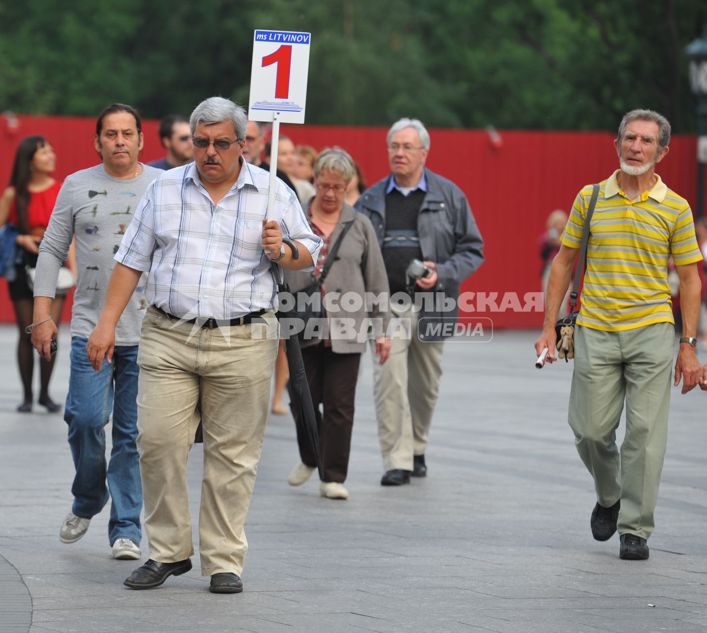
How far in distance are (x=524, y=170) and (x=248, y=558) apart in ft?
95.0

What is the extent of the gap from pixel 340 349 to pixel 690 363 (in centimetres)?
325

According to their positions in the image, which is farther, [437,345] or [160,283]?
[437,345]

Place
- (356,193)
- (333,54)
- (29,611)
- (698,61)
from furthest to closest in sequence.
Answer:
(333,54) → (698,61) → (356,193) → (29,611)

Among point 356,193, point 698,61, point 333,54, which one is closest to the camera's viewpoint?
point 356,193

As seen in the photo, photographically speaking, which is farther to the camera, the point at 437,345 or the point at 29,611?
the point at 437,345

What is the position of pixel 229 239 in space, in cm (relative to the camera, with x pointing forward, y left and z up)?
(1063, 49, 31)

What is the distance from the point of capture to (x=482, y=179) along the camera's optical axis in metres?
40.3

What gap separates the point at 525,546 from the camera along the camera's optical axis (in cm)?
1266

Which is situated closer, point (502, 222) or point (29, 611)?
point (29, 611)

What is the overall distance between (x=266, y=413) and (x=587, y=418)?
6.46 ft

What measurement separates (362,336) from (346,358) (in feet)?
0.81

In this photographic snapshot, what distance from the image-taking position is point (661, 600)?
10.6 meters

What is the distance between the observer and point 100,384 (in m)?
12.1

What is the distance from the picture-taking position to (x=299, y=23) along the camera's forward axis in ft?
236

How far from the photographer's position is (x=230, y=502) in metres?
10.9

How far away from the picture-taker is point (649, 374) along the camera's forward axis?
12312 millimetres

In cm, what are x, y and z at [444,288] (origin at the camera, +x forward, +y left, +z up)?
(1637, -55, 17)

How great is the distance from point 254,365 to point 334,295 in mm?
4326

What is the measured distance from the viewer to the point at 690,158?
137ft

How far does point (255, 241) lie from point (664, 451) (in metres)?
2.64

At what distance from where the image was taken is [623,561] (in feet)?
39.7

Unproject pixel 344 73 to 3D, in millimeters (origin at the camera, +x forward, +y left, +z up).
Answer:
(73125, 249, 6614)
